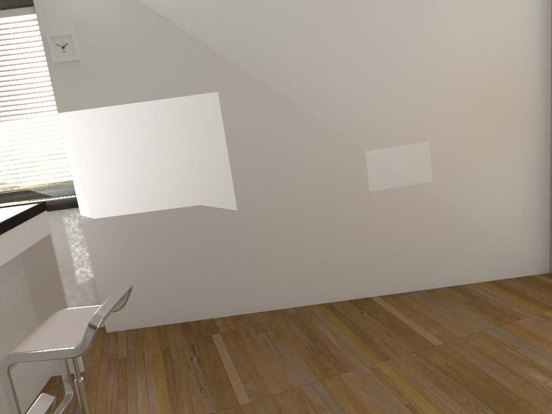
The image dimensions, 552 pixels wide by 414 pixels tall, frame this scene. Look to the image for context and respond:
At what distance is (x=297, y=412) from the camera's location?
244 cm

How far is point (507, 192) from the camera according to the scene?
139 inches

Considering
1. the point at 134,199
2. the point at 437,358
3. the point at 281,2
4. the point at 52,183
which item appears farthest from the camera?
the point at 52,183

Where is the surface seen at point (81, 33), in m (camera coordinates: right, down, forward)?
(-1.28, -1.14, 3.14)

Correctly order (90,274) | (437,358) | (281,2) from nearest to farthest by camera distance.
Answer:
1. (437,358)
2. (281,2)
3. (90,274)

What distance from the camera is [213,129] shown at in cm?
332

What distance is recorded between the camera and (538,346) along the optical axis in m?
2.75

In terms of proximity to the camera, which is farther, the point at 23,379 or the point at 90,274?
the point at 90,274

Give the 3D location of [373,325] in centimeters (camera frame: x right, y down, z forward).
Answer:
(65, 80, 322)

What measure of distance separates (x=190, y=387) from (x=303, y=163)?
1651 millimetres

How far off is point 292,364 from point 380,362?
519 millimetres

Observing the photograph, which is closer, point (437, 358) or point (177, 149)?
point (437, 358)

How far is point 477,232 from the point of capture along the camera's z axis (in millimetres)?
3582

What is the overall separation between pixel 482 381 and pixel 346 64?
6.97ft

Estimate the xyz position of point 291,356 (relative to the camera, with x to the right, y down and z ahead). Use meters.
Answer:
(0.10, 0.93, 2.96)

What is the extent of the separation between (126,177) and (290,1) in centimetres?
164

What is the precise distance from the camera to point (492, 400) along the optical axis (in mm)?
2342

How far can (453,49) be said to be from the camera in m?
3.28

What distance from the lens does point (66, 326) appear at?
2018 mm

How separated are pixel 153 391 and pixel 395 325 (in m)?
1.58

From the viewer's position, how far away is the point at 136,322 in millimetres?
3607

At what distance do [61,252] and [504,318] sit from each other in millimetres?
3146

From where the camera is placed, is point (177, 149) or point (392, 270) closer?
point (177, 149)
